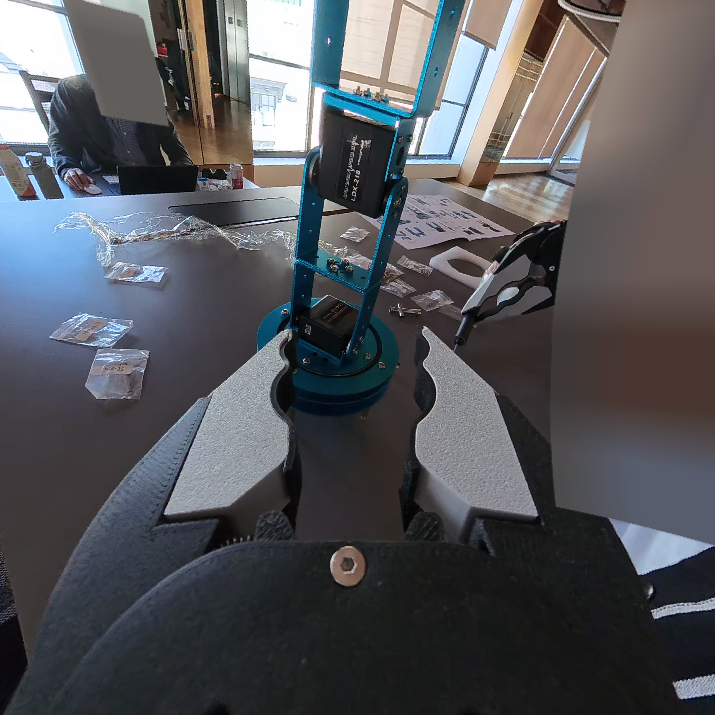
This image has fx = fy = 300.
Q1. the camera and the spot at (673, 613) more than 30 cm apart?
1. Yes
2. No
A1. 2.

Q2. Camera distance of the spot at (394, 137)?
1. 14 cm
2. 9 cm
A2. 1.

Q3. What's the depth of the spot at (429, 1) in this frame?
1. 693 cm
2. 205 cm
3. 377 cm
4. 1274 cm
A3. 3.

